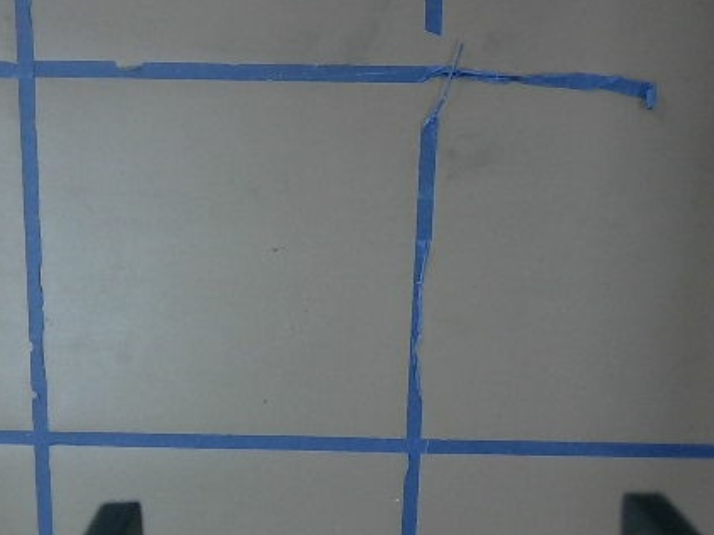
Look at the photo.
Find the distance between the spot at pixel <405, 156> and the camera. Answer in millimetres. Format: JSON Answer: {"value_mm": 476}
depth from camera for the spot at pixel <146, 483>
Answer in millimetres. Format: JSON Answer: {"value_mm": 518}
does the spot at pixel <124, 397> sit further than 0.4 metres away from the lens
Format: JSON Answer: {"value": true}
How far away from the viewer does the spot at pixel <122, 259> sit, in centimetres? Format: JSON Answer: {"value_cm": 48.3}
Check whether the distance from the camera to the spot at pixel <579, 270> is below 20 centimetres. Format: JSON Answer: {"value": false}
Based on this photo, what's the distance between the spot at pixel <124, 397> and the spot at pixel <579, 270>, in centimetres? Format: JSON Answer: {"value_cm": 30.1}
